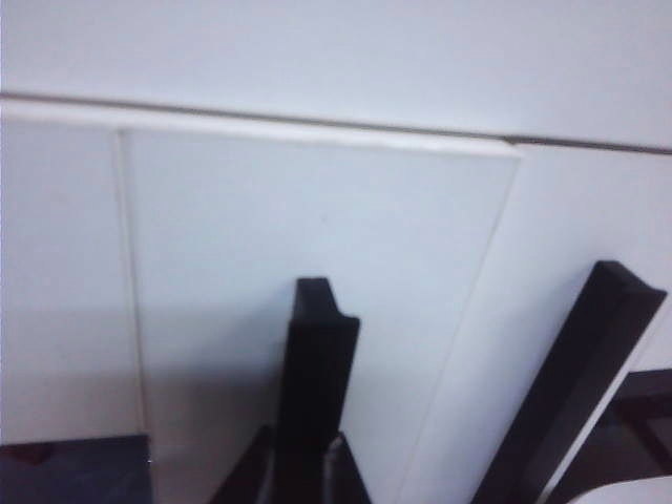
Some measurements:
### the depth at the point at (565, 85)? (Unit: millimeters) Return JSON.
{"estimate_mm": 102}

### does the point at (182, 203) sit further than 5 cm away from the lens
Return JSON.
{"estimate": true}

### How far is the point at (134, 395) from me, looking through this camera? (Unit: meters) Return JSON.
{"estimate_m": 0.118}

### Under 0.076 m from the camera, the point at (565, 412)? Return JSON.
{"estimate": false}

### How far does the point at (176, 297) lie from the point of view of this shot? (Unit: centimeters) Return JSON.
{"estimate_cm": 10.5}

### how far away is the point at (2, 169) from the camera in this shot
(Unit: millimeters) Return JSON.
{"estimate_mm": 86}

